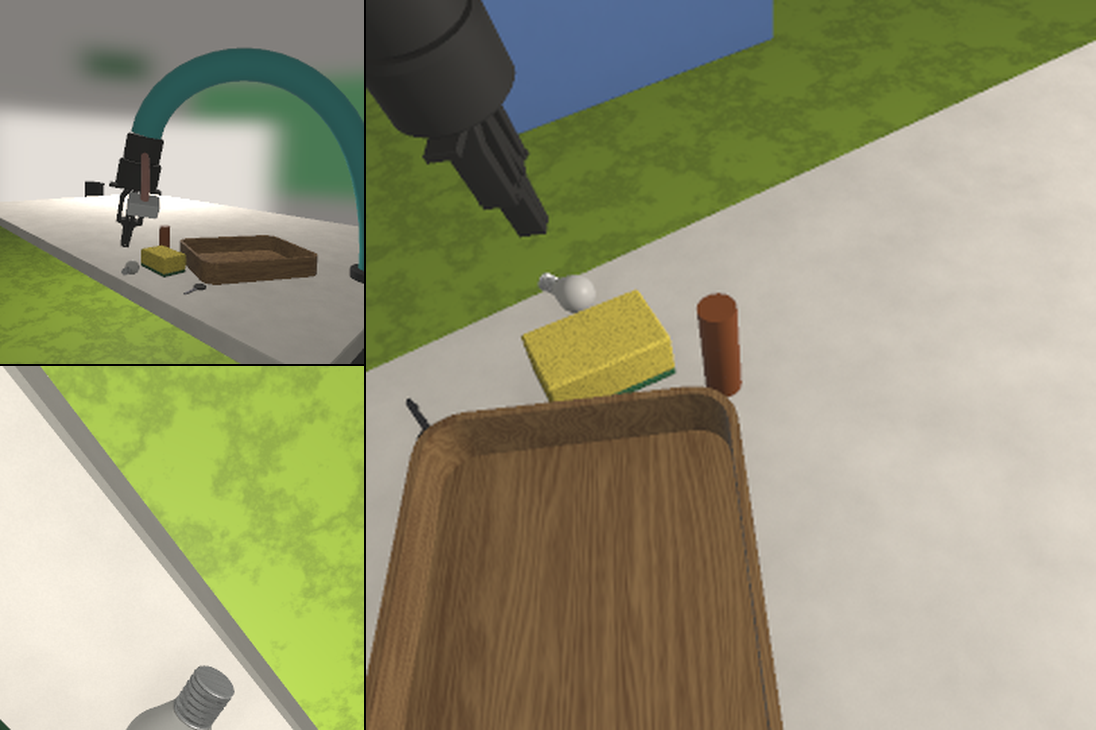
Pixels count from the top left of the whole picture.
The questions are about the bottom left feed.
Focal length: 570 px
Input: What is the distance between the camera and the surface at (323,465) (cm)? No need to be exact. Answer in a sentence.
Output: The distance between the lens and the surface at (323,465) is 84 cm.
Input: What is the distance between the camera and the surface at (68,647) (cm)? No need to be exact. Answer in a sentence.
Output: The distance between the lens and the surface at (68,647) is 18 cm.
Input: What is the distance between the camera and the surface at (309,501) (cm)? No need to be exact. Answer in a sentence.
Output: The distance between the lens and the surface at (309,501) is 86 cm.
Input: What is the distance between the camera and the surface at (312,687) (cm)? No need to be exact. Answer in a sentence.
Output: The distance between the lens and the surface at (312,687) is 101 cm.
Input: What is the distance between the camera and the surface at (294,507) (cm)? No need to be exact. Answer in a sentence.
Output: The distance between the lens and the surface at (294,507) is 86 cm.
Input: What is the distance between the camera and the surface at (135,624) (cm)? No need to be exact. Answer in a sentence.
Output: The distance between the lens and the surface at (135,624) is 17 cm.
